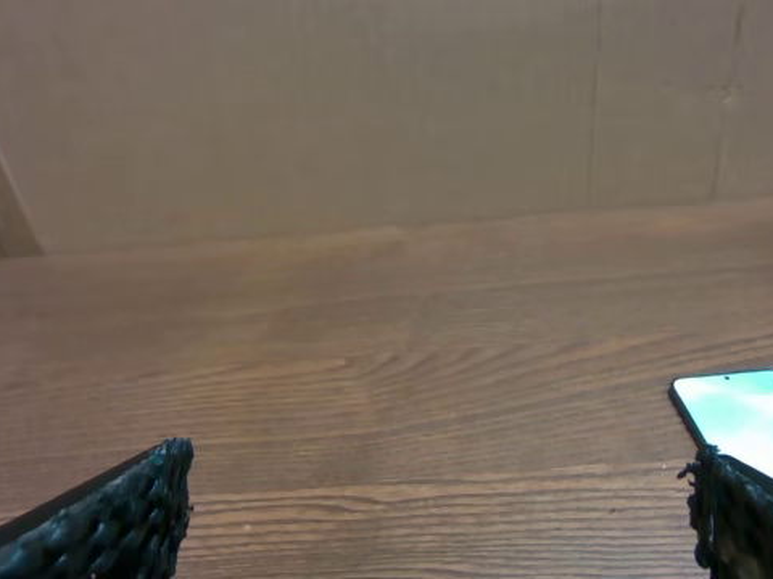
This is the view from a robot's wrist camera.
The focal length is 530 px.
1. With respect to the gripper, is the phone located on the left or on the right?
Right.
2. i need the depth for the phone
0.307 meters.
